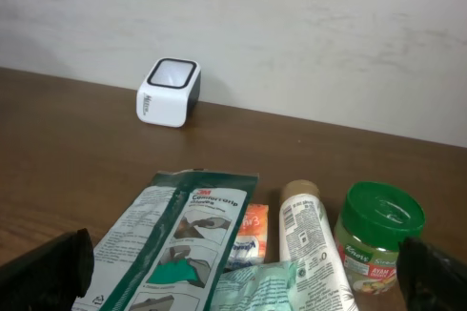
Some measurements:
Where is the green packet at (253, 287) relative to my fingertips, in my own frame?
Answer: right by 1.2 centimeters, down by 13.0 centimeters and forward by 9.5 centimeters
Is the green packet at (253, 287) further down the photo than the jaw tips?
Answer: yes
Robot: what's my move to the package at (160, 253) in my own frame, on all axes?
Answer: left by 6.8 centimeters, down by 13.3 centimeters and forward by 13.3 centimeters
